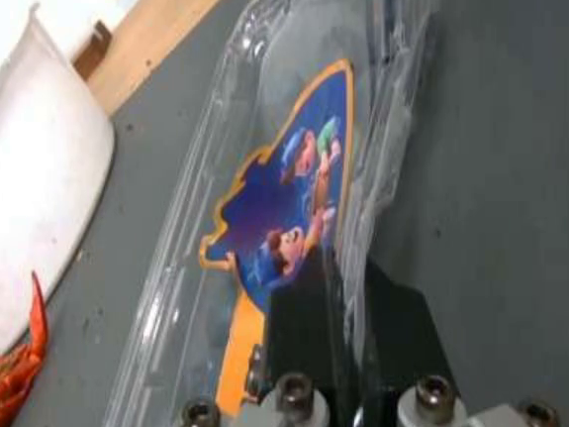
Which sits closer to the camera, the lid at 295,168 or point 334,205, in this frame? Point 334,205.
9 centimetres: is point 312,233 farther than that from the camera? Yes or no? Yes.
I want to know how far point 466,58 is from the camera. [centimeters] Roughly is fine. 17 centimetres.
